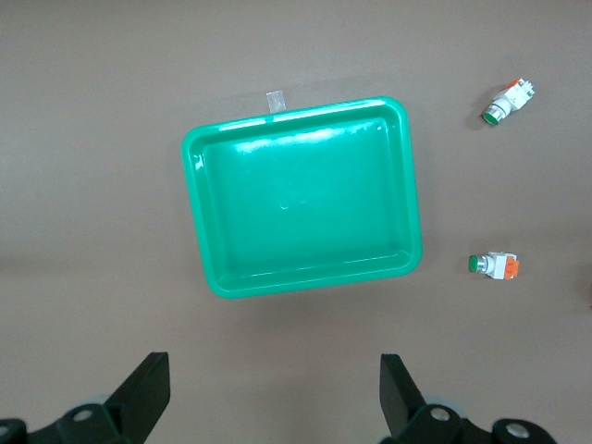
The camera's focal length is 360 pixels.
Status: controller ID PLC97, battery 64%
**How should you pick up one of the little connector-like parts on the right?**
Close the jaws gently around its white body so it doesn't slip or roll away.

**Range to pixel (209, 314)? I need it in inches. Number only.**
24.5

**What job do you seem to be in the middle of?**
Probably putting small parts into a container

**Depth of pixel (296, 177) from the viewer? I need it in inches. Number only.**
22.4

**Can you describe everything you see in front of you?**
A shiny, empty green tray sits on a plain greyish-beige surface, with a piece of clear tape at its top edge. To its right are two small white parts with orange and green details, one near the top and one lower down. My two black gripper fingers show at the bottom of the view.

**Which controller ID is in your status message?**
PLC97

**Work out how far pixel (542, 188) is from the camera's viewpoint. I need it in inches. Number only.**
22.1

